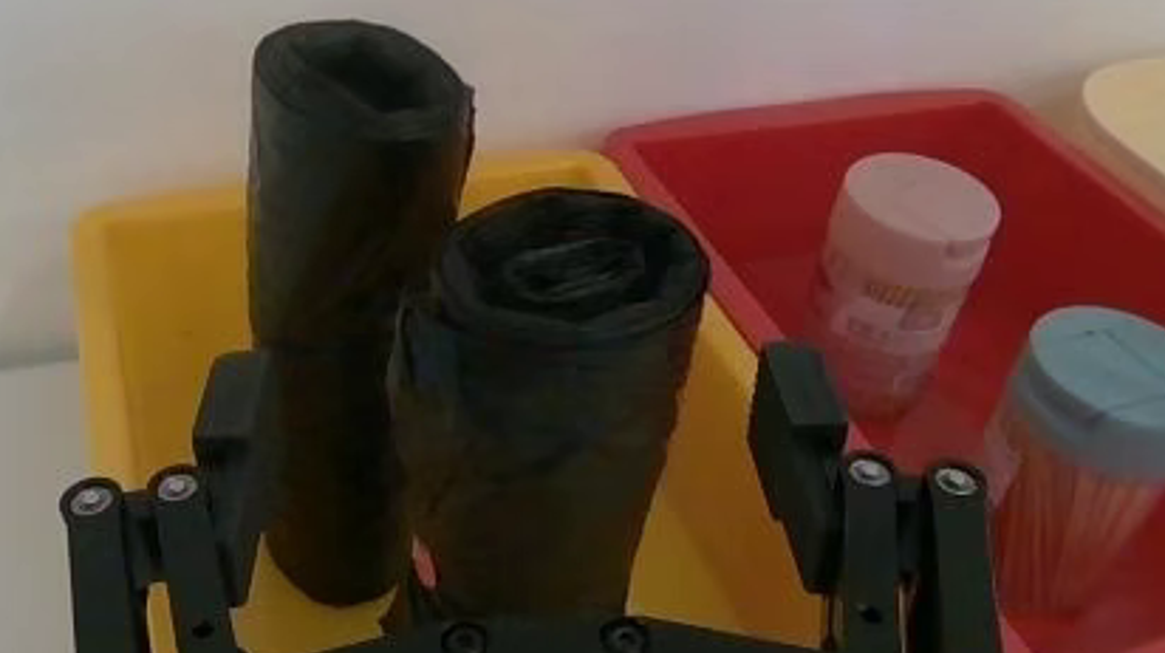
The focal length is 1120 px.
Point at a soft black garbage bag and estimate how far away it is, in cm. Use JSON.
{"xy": [363, 117], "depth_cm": 23.5}
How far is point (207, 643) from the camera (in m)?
0.134
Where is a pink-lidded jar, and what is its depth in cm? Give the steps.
Location: (911, 230)
Opposite edges: (822, 257), (955, 310)
Size in pixels = sqrt((955 - 822)^2 + (310 - 257)^2) = 143 px
Real size ≈ 4.8 cm
Distance = focal length * real size / size in pixels = 1120 * 4.8 / 143 = 37.6 cm
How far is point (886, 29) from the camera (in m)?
0.441
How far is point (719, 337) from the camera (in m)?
0.335
